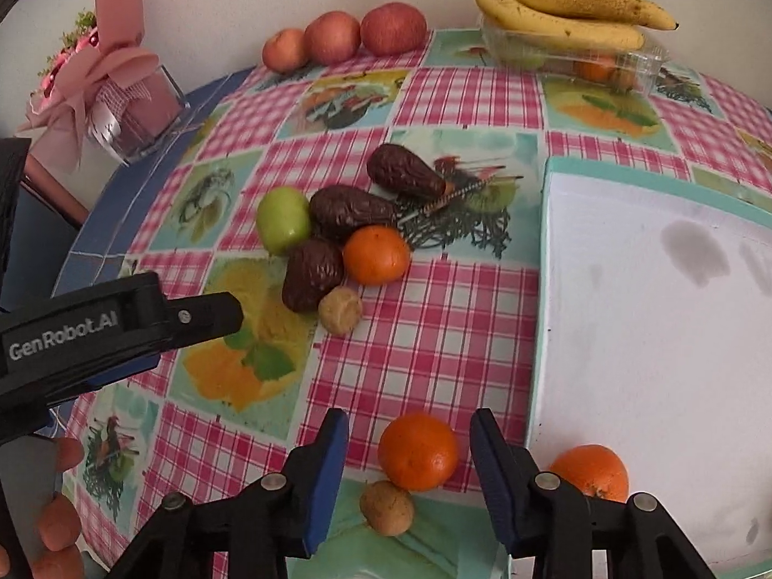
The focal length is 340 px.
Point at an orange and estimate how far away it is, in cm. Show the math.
Pixel: (418, 451)
Endpoints: (379, 460), (457, 443)
Apparent size = sqrt((457 - 379)^2 + (460 - 443)^2) = 80 px
Physical size ≈ 3.4 cm
Depth = focal length * physical size / apparent size = 340 * 3.4 / 80 = 14.4 cm
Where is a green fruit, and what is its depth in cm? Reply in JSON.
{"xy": [282, 213], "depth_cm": 19.1}
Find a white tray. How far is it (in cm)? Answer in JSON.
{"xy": [692, 320], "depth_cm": 14.5}
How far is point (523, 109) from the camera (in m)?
0.218
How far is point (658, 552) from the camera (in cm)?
4.8
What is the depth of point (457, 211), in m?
0.204
